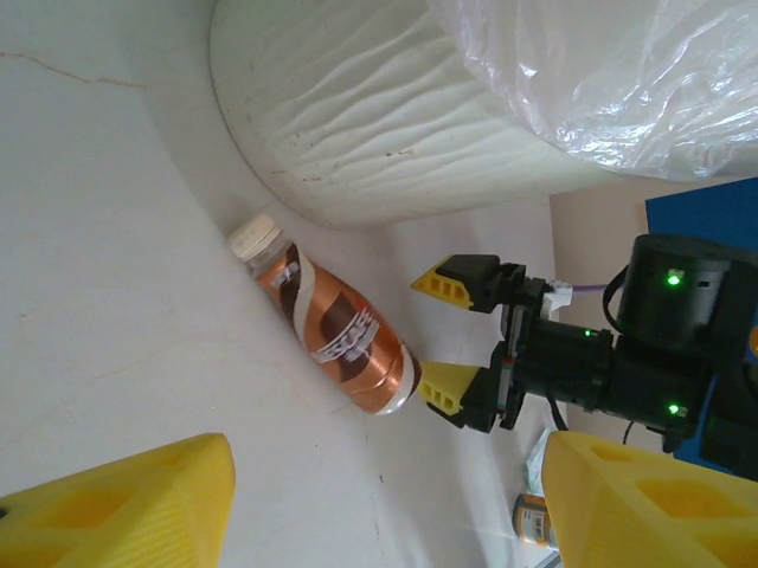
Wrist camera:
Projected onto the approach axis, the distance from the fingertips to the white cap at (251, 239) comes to 0.215 m.
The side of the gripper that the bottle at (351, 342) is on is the left.
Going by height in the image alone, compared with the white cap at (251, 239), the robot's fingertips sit lower.
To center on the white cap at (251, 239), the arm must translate left.
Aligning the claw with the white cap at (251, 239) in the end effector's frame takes 0.086 m to the left and 0.033 m down.
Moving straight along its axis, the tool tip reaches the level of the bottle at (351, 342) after 0.195 m.
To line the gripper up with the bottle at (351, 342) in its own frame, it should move 0.022 m to the left and 0.099 m down.
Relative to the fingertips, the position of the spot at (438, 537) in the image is lower.
